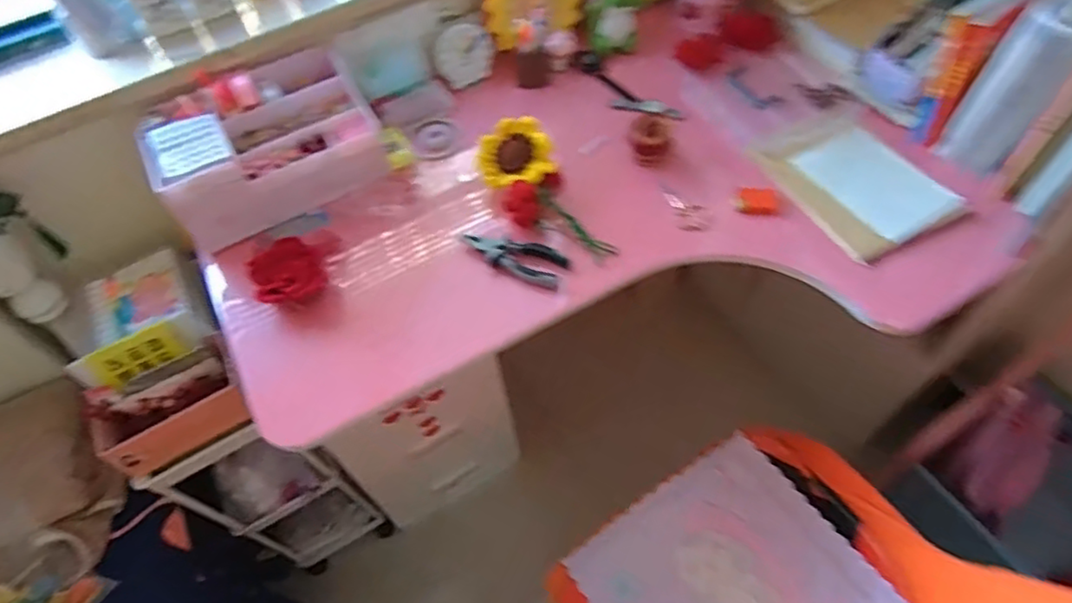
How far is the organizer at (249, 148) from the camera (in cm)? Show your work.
Edges: (164, 205), (368, 103)
True size ≈ 32.9 cm
Apparent size = √((368 − 164)² + (205 − 103)²) = 228 px
Focal length ≈ 630 px
Distance = focal length × true size ÷ apparent size = 630 × 32.9 ÷ 228 = 90.9 cm
